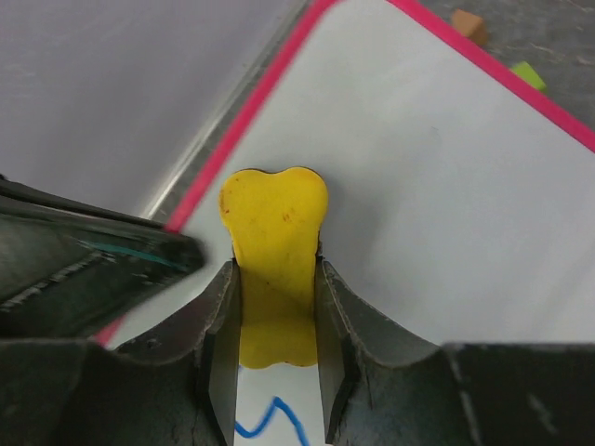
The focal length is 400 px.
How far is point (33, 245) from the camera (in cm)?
13.5
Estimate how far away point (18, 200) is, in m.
0.136
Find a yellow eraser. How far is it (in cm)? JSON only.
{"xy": [271, 203], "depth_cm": 13.4}
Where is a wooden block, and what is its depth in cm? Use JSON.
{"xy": [468, 23], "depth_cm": 30.6}
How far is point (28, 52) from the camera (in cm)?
37.1
